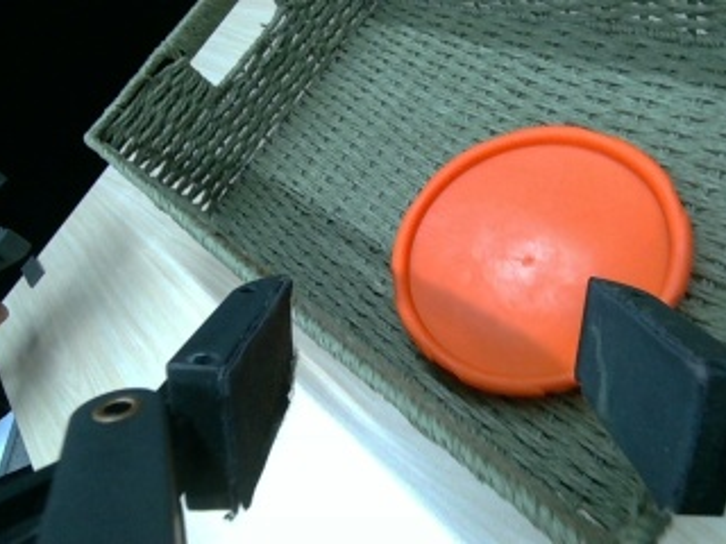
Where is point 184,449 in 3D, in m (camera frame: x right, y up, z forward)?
(-0.025, -0.025, 0.072)

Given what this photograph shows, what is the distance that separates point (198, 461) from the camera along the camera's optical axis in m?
0.072

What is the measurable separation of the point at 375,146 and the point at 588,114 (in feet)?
0.487

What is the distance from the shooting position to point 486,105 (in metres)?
0.330

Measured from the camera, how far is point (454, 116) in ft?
1.116

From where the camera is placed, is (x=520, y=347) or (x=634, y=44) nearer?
(x=520, y=347)

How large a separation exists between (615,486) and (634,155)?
0.515 ft

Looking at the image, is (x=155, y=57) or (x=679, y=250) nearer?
(x=679, y=250)

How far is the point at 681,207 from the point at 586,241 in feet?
0.145

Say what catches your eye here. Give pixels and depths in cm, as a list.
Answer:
- plate [541, 257]: 25.1 cm
- basket [248, 137]: 41.7 cm

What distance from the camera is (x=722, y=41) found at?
259 millimetres

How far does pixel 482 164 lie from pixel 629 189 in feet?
0.269

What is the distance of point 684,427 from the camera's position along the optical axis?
6.7 cm

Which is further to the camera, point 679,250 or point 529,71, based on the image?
point 529,71

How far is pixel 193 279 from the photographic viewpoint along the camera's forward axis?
41.7 centimetres

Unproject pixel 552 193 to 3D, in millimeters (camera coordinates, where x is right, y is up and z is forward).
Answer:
(102, 42, 260)

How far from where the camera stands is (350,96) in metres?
0.405

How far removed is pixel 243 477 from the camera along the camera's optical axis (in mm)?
75
